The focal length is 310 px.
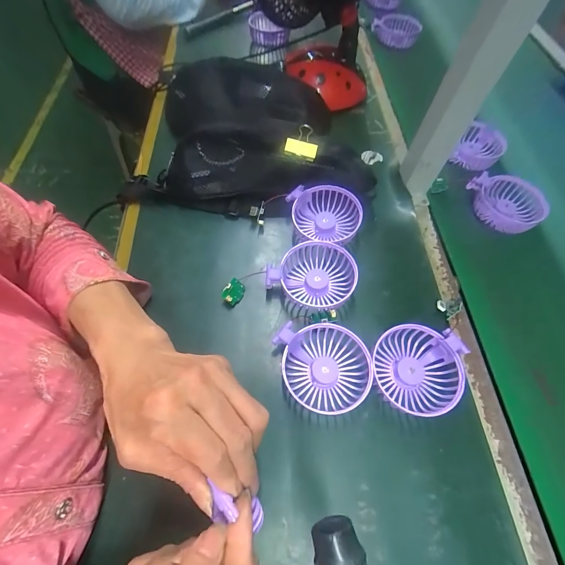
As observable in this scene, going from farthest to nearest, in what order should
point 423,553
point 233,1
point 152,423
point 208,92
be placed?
1. point 233,1
2. point 208,92
3. point 423,553
4. point 152,423

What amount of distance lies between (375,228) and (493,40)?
218mm

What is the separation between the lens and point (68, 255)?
286 millimetres

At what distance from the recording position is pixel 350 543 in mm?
142

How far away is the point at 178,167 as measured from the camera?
0.417 m

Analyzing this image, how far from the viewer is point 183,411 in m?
0.179

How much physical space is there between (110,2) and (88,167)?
1.479 m

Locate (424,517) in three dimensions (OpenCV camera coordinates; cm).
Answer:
(12.7, 21.1, 27.2)

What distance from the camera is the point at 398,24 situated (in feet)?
2.224

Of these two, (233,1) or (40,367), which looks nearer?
(40,367)

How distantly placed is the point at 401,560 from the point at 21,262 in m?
0.423

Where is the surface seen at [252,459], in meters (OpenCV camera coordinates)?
(-0.021, 0.122, 0.208)

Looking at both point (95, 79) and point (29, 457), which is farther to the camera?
point (95, 79)

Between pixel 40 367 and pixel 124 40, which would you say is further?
pixel 124 40

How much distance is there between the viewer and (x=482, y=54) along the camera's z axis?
0.301 metres

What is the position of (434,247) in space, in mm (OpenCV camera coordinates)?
(205, -46, 418)

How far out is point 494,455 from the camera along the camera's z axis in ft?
0.989

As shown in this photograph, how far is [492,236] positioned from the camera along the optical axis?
0.518 metres

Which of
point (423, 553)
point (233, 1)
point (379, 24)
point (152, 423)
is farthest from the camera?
point (233, 1)

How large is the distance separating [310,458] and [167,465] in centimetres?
15.4

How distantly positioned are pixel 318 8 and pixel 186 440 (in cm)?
56.4

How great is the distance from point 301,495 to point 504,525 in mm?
179

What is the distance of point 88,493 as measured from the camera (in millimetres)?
241
